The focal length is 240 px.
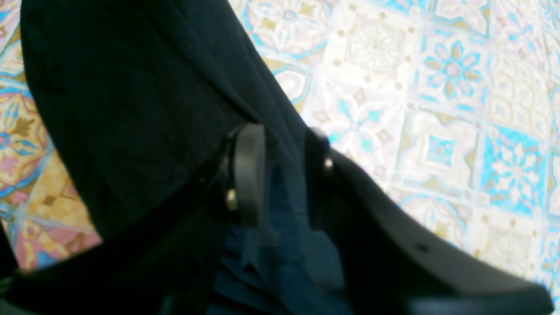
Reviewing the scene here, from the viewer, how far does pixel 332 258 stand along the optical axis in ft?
0.59

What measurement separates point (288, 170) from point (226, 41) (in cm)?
12.2

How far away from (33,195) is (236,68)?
0.577 feet

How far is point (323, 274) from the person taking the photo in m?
0.18

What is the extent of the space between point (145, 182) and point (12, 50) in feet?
0.51

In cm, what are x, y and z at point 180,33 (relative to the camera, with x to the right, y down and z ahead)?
(-7.7, -9.6, 18.4)

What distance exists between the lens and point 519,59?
0.26m

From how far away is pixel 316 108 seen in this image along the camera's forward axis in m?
0.22

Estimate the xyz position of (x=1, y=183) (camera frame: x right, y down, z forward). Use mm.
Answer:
(-201, 18, 169)

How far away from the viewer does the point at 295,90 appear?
215 mm

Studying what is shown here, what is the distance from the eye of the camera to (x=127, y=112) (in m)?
0.17

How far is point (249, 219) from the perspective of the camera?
98mm

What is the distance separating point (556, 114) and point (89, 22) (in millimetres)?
469

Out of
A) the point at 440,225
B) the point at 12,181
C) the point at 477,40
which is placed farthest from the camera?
the point at 477,40

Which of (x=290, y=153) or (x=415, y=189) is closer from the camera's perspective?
(x=290, y=153)

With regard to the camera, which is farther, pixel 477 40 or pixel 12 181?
pixel 477 40

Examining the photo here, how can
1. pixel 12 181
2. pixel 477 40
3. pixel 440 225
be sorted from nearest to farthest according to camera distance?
pixel 12 181
pixel 440 225
pixel 477 40

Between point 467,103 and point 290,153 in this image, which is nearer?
point 290,153

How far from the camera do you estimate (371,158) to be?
218 mm

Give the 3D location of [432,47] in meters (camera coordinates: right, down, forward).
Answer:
(0.158, -0.115, 0.246)

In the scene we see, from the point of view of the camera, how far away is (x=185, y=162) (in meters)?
0.17

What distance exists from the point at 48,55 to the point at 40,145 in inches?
2.74

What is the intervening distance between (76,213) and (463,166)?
0.34 m
